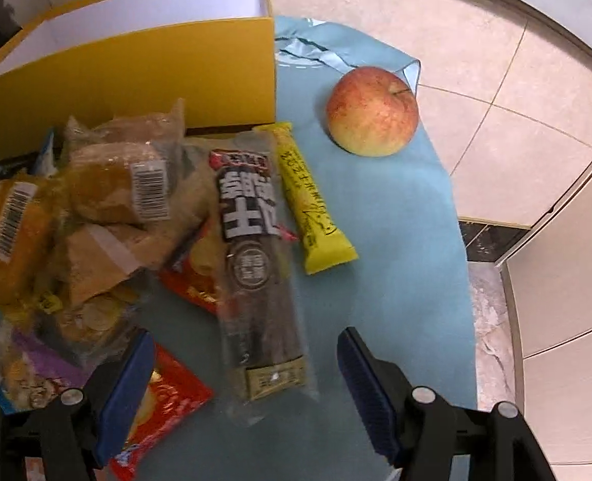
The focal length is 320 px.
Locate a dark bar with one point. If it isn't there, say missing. (257, 270)
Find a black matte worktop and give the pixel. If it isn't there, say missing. missing
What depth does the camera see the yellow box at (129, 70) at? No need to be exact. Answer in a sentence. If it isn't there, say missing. The scene depth at the yellow box at (129, 70) is 19 cm.
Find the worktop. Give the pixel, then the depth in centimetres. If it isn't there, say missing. (406, 276), 22 cm
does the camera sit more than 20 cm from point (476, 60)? Yep.
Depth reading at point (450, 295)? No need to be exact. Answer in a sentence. The distance from the camera to point (450, 295) comes out to 21 cm.
